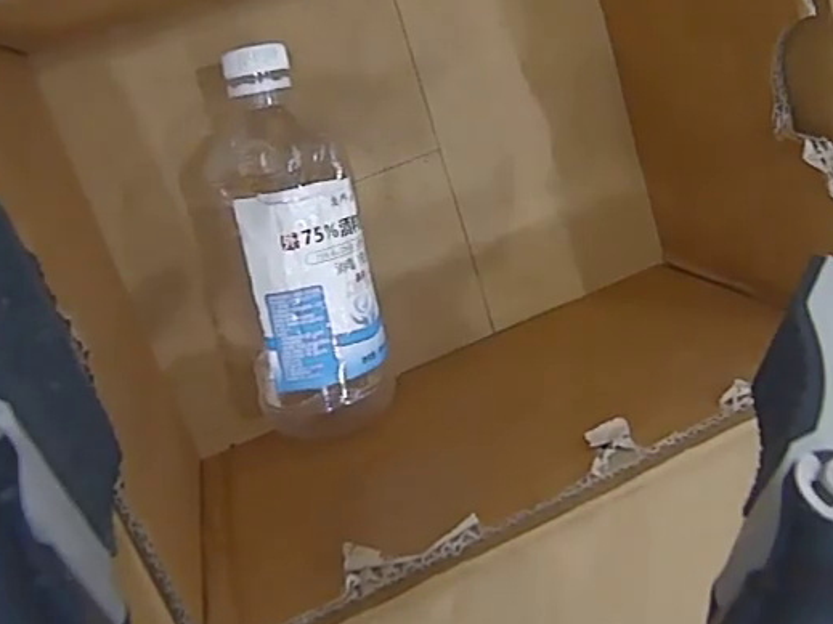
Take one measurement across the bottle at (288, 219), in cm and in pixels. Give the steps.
True size ~ 18.4 cm
Edges: (248, 47), (339, 431)
Apparent size = sqrt((339 - 248)**2 + (431 - 47)**2) = 395 px
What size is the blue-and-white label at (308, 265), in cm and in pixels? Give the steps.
True size ~ 8.9 cm
Edges: (291, 191), (335, 381)
Apparent size = sqrt((335 - 291)**2 + (381 - 191)**2) = 195 px
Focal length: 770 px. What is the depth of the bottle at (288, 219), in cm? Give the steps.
Depth = focal length * true size / apparent size = 770 * 18.4 / 395 = 35.9 cm
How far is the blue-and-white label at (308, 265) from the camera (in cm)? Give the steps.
Depth = focal length * true size / apparent size = 770 * 8.9 / 195 = 35.1 cm
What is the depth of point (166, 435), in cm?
34.8
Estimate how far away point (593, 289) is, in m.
0.449
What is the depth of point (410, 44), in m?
0.405
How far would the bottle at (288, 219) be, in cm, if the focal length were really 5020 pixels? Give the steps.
Depth = focal length * true size / apparent size = 5020 * 18.4 / 395 = 233.8 cm
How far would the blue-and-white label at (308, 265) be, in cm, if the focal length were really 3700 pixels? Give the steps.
Depth = focal length * true size / apparent size = 3700 * 8.9 / 195 = 168.9 cm
